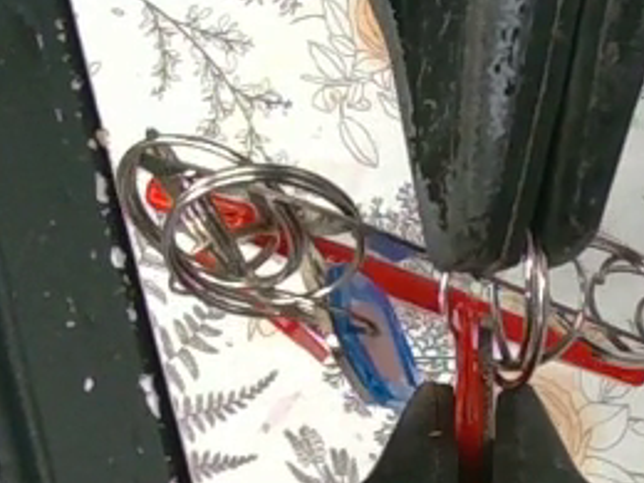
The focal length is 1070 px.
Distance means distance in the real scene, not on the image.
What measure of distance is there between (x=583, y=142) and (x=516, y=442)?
34 mm

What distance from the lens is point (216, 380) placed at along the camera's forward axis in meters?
0.362

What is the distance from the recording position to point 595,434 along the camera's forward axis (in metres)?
0.329

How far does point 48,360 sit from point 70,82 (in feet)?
0.316

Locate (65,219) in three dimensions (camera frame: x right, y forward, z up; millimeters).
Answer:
(-85, 383, 7)

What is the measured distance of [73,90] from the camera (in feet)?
1.282

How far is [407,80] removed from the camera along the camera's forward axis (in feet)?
0.402

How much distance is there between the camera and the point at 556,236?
0.111 meters

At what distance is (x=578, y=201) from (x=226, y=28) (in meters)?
0.287

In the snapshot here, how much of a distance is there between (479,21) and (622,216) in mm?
252

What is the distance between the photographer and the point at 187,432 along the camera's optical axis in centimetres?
36.1

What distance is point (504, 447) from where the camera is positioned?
0.115 m

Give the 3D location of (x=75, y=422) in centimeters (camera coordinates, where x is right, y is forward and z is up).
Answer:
(-8.0, 37.0, -6.0)

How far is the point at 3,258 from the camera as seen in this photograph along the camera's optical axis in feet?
1.266
